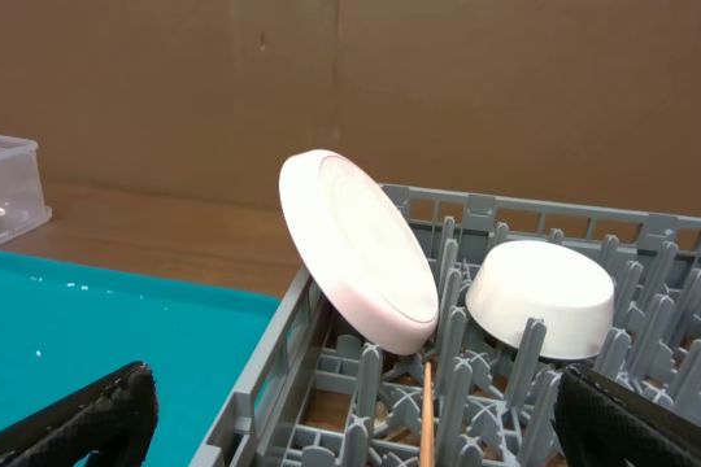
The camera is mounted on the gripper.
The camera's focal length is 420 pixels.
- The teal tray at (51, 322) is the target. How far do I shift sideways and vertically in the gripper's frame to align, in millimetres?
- It's 283 mm left and 166 mm down.
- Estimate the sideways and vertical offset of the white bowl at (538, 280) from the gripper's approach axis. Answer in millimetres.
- You'd move 135 mm right and 92 mm down.
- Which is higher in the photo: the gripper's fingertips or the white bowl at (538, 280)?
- In the photo, the white bowl at (538, 280) appears higher than the gripper's fingertips.
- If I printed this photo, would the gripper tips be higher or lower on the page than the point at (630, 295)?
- The gripper tips are lower in the photo.
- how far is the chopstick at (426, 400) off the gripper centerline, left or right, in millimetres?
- That's 47 mm right.
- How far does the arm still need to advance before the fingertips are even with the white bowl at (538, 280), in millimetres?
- The white bowl at (538, 280): 198 mm.
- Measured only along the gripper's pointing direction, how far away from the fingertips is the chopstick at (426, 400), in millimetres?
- 137 mm ahead.
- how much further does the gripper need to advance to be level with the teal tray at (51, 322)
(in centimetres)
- I'd say 24.3 cm.
